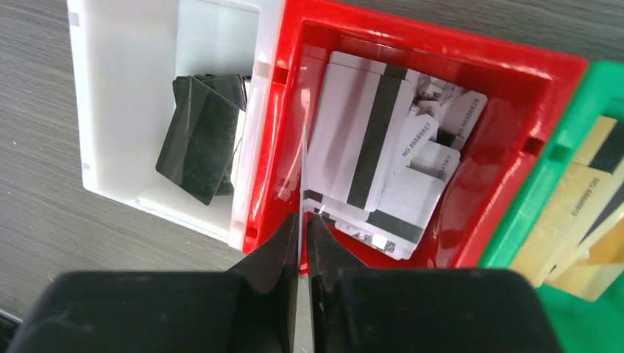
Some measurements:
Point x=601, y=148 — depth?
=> 17.6 cm
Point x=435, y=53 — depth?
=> 12.7 cm
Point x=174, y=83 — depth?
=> 22.4 cm
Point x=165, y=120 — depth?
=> 24.8 cm
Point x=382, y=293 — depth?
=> 3.7 cm
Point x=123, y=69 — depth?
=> 19.8 cm
